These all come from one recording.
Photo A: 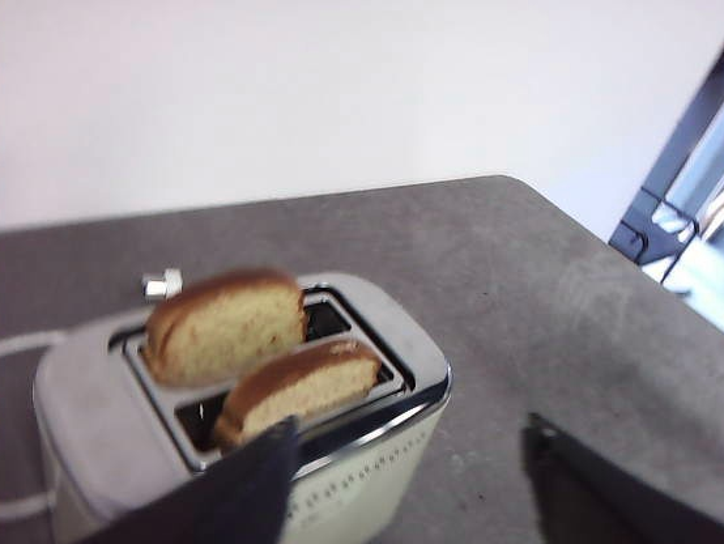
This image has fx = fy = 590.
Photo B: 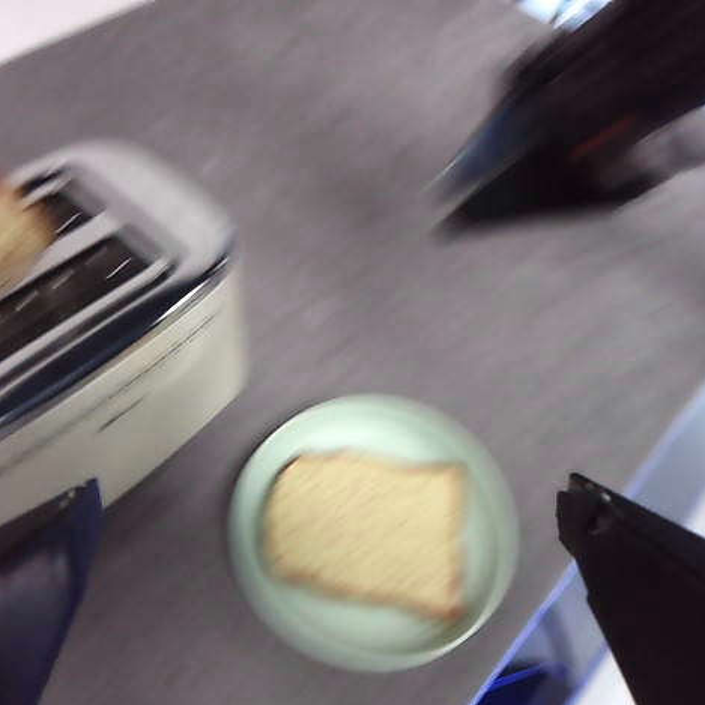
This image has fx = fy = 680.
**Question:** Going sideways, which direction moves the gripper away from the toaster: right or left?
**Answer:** Right.

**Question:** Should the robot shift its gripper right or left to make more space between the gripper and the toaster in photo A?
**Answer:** Right.

